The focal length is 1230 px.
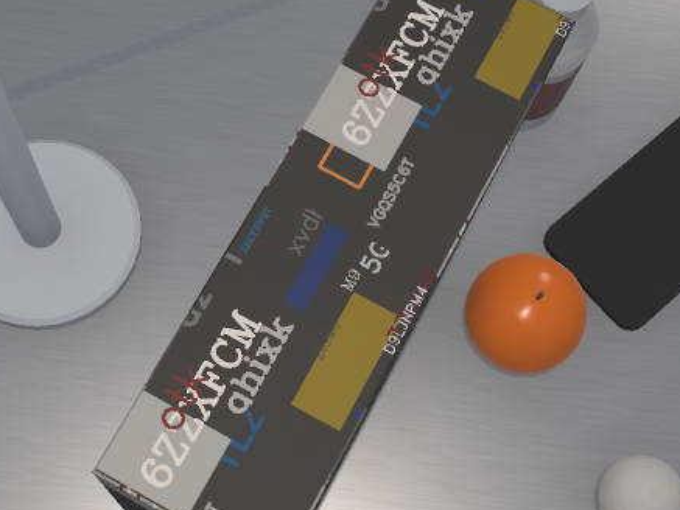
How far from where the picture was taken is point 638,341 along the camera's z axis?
65.9cm

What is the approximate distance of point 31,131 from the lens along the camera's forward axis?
670 mm

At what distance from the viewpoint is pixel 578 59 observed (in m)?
0.618

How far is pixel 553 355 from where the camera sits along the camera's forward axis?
60.8 centimetres

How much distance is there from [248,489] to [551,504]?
324mm

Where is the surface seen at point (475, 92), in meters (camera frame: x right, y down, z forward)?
(0.042, -0.051, 0.383)

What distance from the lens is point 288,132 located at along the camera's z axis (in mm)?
681

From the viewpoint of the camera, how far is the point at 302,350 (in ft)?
1.160

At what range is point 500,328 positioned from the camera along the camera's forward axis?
604mm

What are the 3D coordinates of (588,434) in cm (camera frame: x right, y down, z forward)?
(12.9, 9.3, 64.1)

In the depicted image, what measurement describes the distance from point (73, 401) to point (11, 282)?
7.0 cm

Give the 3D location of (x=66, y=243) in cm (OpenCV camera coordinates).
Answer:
(-14.3, -0.6, 63.8)

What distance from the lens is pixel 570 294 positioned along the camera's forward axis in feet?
1.996

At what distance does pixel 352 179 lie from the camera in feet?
1.217
